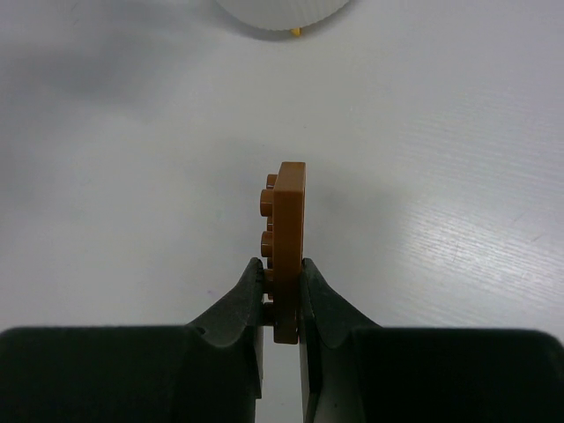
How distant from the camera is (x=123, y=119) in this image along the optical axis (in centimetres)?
32.5

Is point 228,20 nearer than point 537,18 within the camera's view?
No

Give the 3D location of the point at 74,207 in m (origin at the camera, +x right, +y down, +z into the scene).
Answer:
(-0.208, -0.006, 0.338)

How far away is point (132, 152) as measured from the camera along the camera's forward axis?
0.321 m

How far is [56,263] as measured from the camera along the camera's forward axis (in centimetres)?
34.2

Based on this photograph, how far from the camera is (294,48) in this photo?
28.2 cm

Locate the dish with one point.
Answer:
[282,11]

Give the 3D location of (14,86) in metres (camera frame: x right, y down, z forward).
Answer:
(-0.288, -0.134, 0.363)

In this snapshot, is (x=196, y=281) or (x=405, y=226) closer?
(x=405, y=226)

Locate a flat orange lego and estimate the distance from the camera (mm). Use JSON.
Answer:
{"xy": [291, 211], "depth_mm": 113}

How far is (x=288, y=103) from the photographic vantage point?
0.282 metres

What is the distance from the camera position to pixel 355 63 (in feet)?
0.880

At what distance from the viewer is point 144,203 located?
0.316 metres

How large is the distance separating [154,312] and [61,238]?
0.417ft

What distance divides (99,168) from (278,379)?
0.254 m

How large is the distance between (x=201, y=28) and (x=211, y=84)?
0.172 ft

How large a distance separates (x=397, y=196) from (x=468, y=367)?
0.237 meters

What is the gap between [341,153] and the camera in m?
0.269

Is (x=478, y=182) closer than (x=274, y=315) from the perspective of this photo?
No
